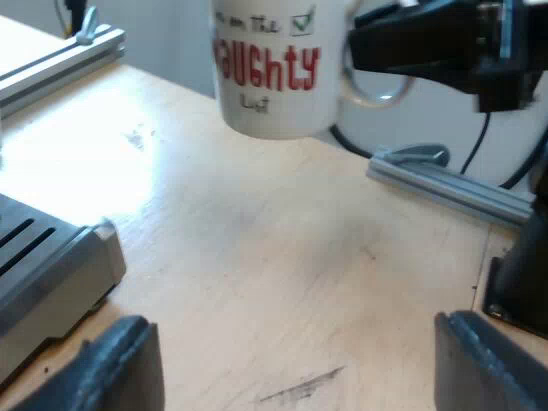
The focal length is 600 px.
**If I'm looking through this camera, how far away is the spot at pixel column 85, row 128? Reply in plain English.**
The camera is 59.7 cm from the spot at pixel column 85, row 128.

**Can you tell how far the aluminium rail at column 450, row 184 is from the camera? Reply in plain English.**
Somewhere near 60.8 cm.

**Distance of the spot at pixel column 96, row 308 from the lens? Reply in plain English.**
41.7 cm.

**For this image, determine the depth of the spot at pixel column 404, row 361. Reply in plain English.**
Roughly 43.0 cm from the viewpoint.

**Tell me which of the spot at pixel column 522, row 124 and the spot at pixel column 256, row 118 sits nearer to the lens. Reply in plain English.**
The spot at pixel column 256, row 118 is in front.

